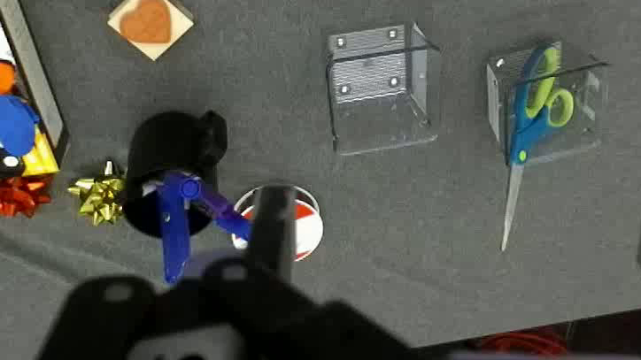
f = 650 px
Of the spot at pixel [442, 275] and the spot at pixel [178, 209], the one nearer the lens is the spot at pixel [178, 209].
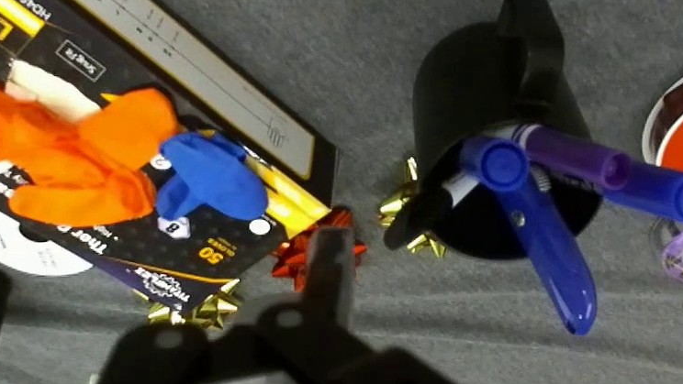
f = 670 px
Of the spot at pixel [36, 292] and the spot at pixel [229, 376], the one nearer the lens is the spot at pixel [229, 376].
